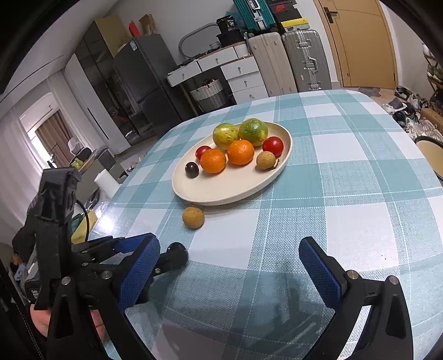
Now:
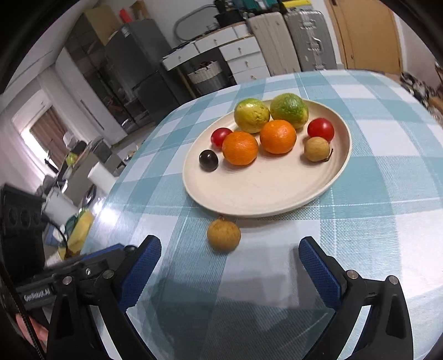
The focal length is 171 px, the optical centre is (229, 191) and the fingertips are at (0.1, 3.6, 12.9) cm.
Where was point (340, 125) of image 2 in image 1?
[289, 141]
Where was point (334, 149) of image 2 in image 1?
[280, 160]
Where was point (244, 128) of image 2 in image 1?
[219, 146]
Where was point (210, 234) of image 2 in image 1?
[183, 215]
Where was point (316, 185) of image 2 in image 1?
[260, 185]
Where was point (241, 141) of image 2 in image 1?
[212, 156]
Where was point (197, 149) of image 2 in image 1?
[184, 162]
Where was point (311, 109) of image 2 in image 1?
[273, 129]
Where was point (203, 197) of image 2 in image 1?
[185, 195]
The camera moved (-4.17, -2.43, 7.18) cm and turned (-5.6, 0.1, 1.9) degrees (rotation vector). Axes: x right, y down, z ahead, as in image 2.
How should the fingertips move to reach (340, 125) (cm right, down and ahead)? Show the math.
Match in image 1: (289, 141)
Lens distortion: too large to triangulate
Depth by eye ≈ 15.1 cm
Right of the camera ≈ 12.6 cm
Down from the camera ≈ -7.5 cm
From the fingertips = (right, down, depth) - fingertips = (12.6, -7.5, 15.1) - (0.1, 3.6, 12.9) = (12.5, -11.1, 2.2) cm
Between the fingers? no
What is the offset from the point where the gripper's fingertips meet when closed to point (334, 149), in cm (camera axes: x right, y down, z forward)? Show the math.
Match in image 1: (280, 160)
Lens distortion: too large to triangulate
Depth by eye ≈ 15.6 cm
Right of the camera ≈ 11.5 cm
Down from the camera ≈ -4.6 cm
From the fingertips = (right, down, depth) - fingertips = (11.5, -4.6, 15.6) - (0.1, 3.6, 12.9) = (11.4, -8.2, 2.7) cm
Between the fingers? no
